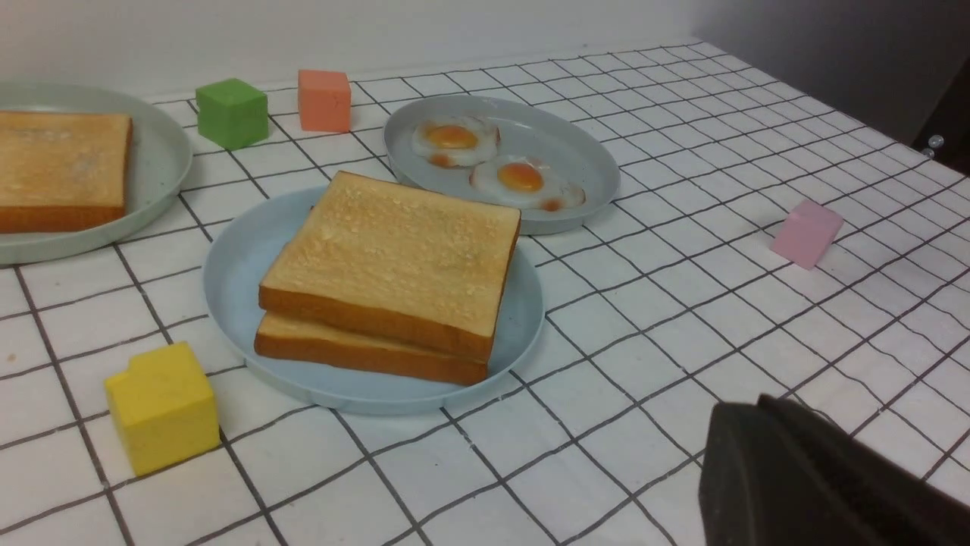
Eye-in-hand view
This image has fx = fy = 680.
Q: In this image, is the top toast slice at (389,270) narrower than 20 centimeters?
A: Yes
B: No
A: A
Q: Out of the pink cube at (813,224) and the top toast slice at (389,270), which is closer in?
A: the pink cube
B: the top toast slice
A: B
